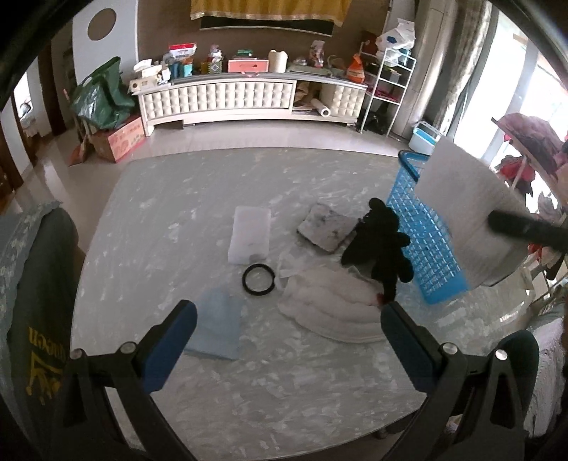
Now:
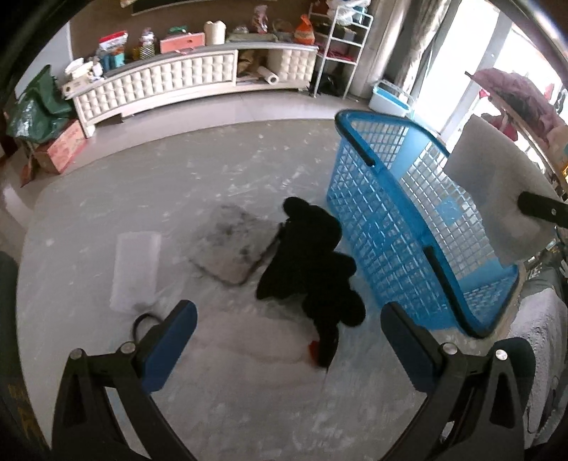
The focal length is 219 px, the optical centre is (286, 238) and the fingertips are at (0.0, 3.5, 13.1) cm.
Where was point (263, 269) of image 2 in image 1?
[344, 247]
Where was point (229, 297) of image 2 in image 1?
[323, 260]
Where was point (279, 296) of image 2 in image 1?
[357, 264]
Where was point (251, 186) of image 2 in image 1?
[332, 194]
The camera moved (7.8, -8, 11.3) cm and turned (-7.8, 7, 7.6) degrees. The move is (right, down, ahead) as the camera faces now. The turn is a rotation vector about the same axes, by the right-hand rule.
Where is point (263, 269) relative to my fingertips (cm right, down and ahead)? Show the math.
Same point in image 1: (344, 247)
Lens distortion: small
Corrected for the turn = (344, 247) rotated by (7.8, -7, -7.6) degrees = (315, 211)
Parallax in y = 211 - 269 = -58 px
Pixels from centre = 211 - 238 = -27 px
Depth = (focal length * move down - pixels from centre * move ahead) / parallax = (219 * (-8) - (-27) * 11.3) / (-58) = (-1752 - (-305.1)) / (-58) = -1446.9 / (-58) = 24.9 cm
Right of the camera = (x - centre x) * depth / focal length = (263 - 286) * 24.9 / 219 = -2.6 cm
Down from the camera = (y - centre y) * depth / focal length = (269 - 238) * 24.9 / 219 = 3.5 cm
From the fingertips = (right, down, depth) - fingertips = (-2.6, 3.5, 24.9) - (0.0, 3.5, 13.1) = (-2.6, 0.0, 11.8) cm
Is that point where the fingertips would close? no
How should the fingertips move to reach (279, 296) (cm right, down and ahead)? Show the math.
Same point in image 1: (357, 264)
Lens distortion: small
Corrected for the turn = (357, 264) rotated by (7.8, -7, -7.6) degrees = (329, 226)
Parallax in y = 226 - 296 = -70 px
Pixels from centre = 226 - 238 = -12 px
Depth = (focal length * move down - pixels from centre * move ahead) / parallax = (219 * (-8) - (-12) * 11.3) / (-70) = (-1752 - (-135.6)) / (-70) = -1616.4 / (-70) = 23.1 cm
Right of the camera ≈ -0.7 cm
Down from the camera ≈ 6.4 cm
From the fingertips = (right, down, depth) - fingertips = (-0.7, 6.4, 23.1) - (0.0, 3.5, 13.1) = (-0.7, 2.9, 10.0) cm
Is that point where the fingertips would close? no
